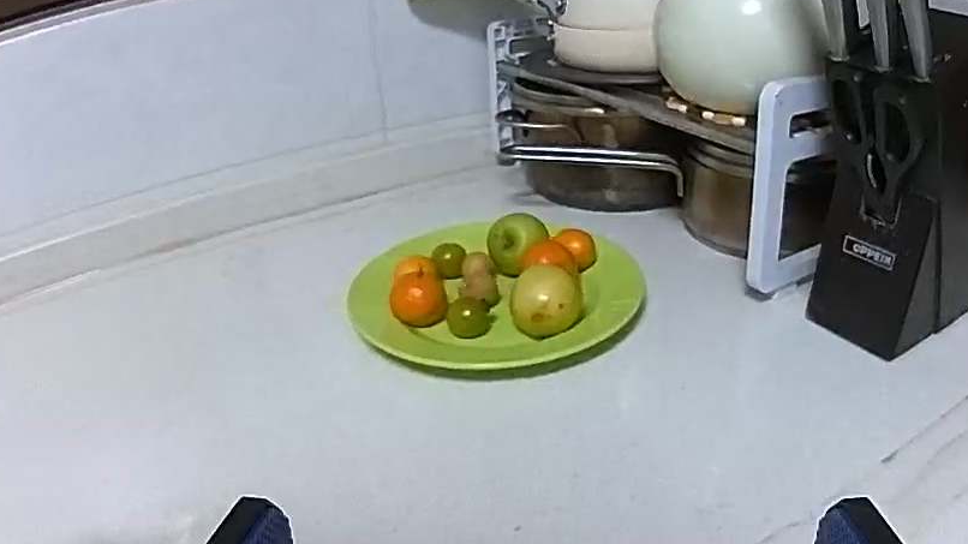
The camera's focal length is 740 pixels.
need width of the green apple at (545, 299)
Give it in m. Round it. 0.05 meters.
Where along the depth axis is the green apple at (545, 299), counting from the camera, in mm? 483 millimeters.
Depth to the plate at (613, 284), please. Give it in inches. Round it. 22 inches.
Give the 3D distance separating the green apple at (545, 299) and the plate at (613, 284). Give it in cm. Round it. 8 centimeters.
